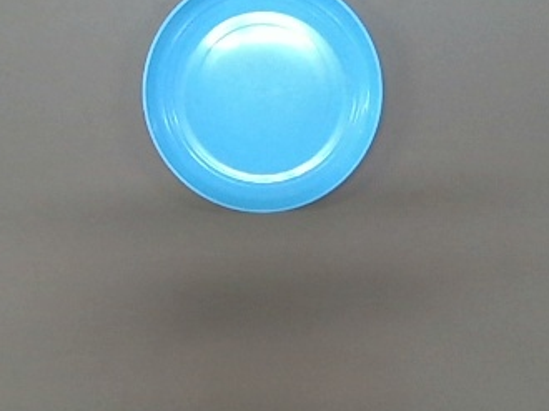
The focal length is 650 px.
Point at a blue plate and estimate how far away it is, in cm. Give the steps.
Location: (263, 87)
Edge pixels: (143, 91), (381, 91)
Size in pixels = 381 - 143 = 238 px
Physical size ≈ 19.6 cm
Distance = focal length × physical size / size in pixels = 650 × 19.6 / 238 = 53.5 cm
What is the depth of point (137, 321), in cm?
60.6
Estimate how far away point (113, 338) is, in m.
0.61
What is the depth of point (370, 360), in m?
0.60
